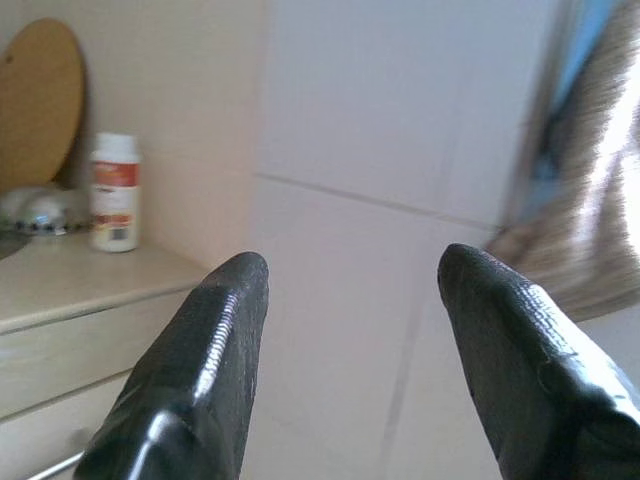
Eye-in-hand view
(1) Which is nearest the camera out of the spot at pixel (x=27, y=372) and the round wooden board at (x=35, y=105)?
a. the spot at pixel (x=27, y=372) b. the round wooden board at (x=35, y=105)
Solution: a
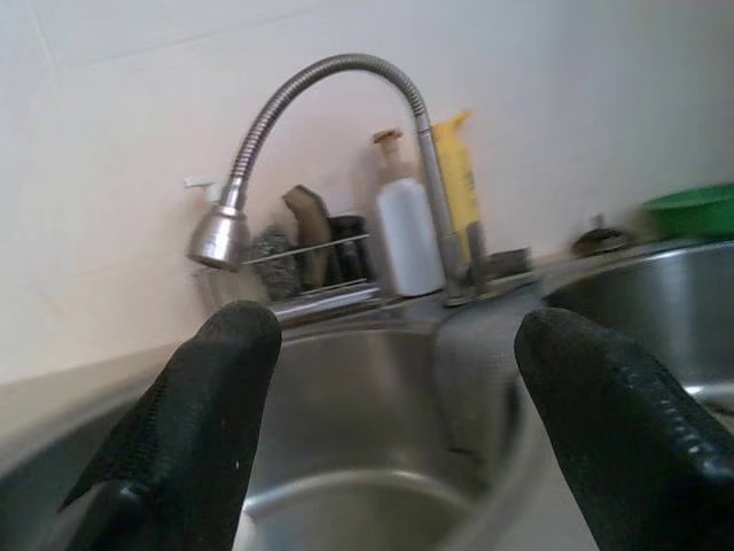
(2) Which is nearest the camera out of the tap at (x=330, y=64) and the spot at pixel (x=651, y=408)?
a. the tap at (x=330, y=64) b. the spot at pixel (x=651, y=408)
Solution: b
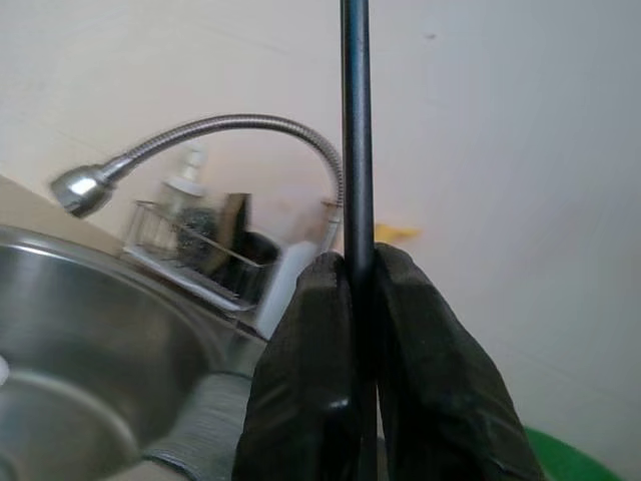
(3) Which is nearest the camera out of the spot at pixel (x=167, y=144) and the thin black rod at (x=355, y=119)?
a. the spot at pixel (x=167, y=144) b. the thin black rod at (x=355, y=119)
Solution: b
